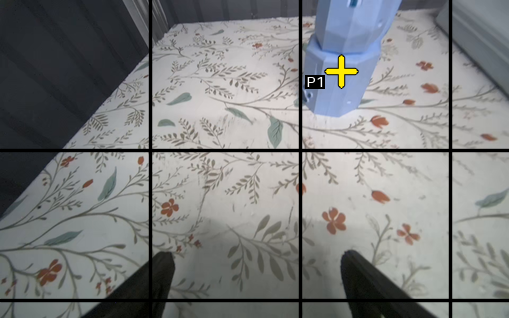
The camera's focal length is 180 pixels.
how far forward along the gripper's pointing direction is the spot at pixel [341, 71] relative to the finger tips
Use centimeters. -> 9.6cm from the fingertips.
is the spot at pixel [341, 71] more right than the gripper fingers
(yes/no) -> Yes
